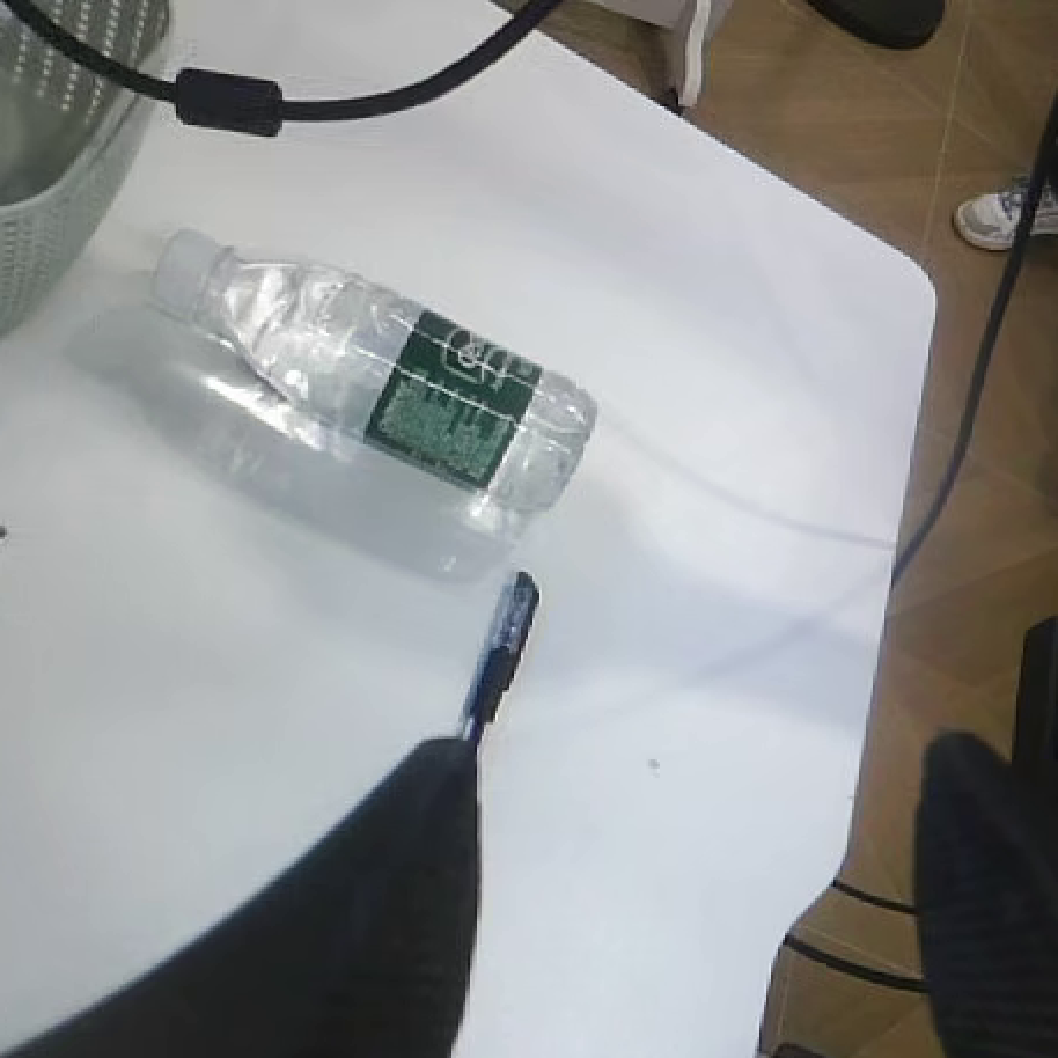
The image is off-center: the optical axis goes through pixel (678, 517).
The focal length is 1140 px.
> Where would the bottle be in the camera's coordinate system (x right, y down, z forward)? Give x, y, z in centimetres.
(-12.7, -6.4, 46.1)
